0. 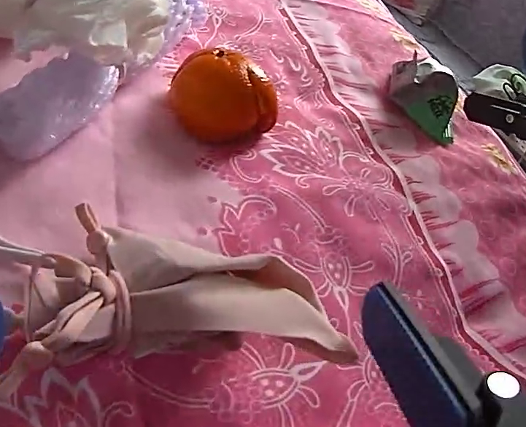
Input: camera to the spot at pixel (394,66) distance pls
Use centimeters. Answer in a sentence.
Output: It's roughly 37.5 cm from the lens.
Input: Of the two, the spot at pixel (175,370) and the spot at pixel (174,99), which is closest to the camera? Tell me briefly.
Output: Going with the spot at pixel (175,370).
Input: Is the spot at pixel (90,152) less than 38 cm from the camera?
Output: Yes
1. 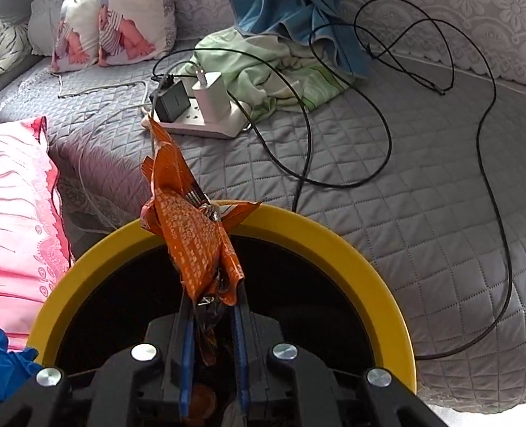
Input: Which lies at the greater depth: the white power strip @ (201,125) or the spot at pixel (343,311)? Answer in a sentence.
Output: That's the white power strip @ (201,125).
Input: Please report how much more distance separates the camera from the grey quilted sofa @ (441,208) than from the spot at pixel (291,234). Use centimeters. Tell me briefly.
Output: About 10.2 cm further away.
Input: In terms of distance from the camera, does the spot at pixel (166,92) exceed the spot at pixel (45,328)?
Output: Yes
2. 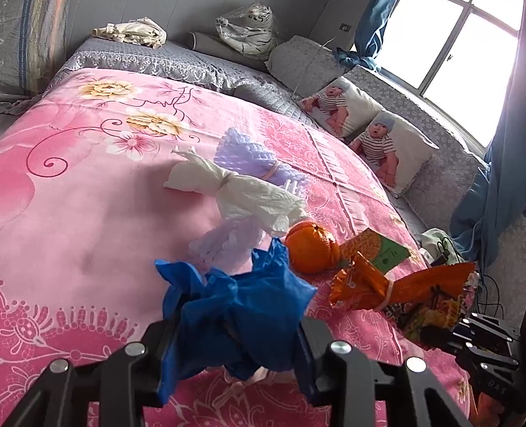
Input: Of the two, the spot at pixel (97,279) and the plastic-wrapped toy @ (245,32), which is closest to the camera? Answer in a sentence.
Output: The spot at pixel (97,279) is closer to the camera.
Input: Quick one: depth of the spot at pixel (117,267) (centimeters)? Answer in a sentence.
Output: The depth is 16.9 cm.
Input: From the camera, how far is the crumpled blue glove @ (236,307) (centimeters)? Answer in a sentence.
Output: It's about 8.9 cm away.
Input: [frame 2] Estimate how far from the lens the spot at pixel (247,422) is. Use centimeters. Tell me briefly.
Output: Maybe 12.9 cm.
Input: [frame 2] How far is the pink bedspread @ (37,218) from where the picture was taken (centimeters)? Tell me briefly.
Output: About 15.8 cm.
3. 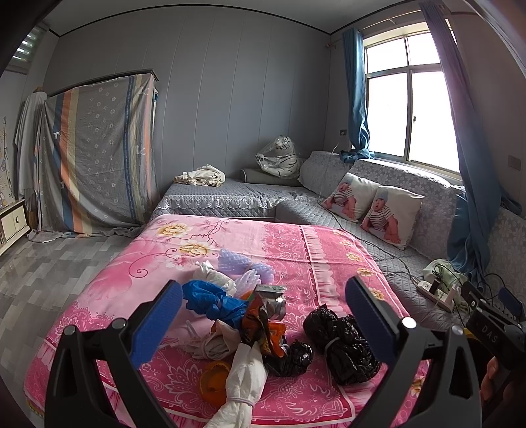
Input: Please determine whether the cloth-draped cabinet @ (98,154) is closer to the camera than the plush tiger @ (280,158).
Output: Yes
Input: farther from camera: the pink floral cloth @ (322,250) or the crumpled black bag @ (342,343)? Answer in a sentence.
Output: My answer is the pink floral cloth.
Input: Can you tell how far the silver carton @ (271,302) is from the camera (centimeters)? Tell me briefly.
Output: Maybe 29.5 cm.
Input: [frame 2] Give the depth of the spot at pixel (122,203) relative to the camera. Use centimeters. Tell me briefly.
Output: 21.4 cm or so.
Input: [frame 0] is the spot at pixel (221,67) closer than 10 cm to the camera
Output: No
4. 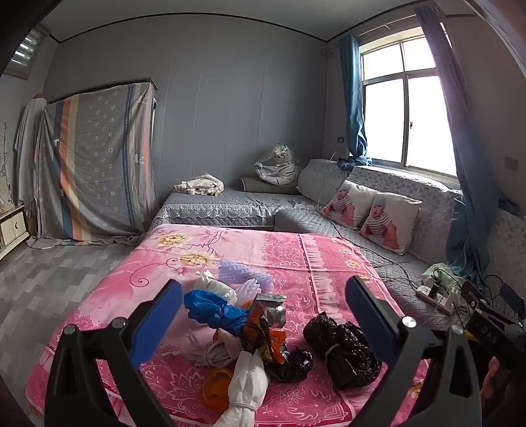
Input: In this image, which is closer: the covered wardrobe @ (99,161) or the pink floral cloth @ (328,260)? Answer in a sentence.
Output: That's the pink floral cloth.
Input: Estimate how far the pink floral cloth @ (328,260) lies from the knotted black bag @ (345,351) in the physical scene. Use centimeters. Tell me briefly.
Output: Estimated: 36.0 cm.
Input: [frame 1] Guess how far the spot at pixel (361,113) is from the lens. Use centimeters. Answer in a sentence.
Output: The spot at pixel (361,113) sits about 46.2 cm away.
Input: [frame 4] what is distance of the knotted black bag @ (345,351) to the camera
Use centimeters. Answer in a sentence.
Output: I'd say 23.5 cm.
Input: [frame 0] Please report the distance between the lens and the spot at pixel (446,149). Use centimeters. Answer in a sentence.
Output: Its depth is about 32.4 cm.
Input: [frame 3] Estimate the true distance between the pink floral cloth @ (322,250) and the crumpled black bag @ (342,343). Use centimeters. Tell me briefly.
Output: About 35.7 cm.
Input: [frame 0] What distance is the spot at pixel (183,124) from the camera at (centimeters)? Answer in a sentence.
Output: The camera is 22.9 cm from the spot at pixel (183,124).
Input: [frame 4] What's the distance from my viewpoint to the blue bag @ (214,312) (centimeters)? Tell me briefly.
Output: 26.0 cm or so.
